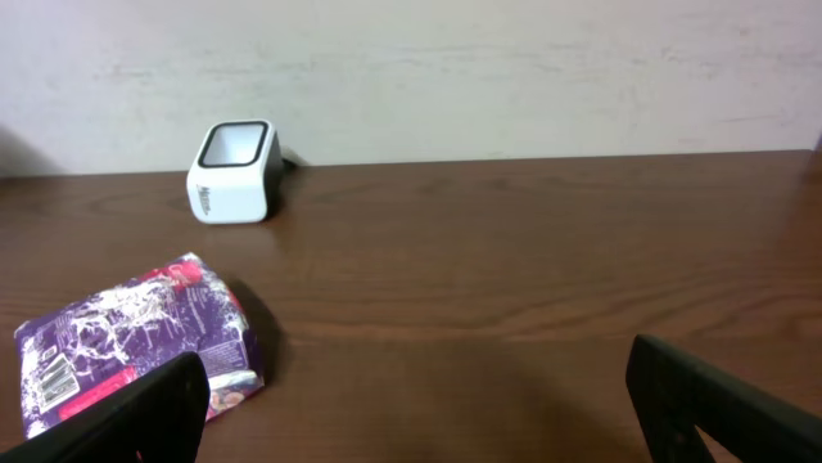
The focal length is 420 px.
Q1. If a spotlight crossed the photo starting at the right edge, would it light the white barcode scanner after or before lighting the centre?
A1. after

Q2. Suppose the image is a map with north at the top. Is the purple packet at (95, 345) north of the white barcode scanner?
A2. no

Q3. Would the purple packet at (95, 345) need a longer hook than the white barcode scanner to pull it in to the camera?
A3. no

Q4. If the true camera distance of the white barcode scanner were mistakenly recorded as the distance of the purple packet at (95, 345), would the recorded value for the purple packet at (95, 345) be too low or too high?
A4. too high

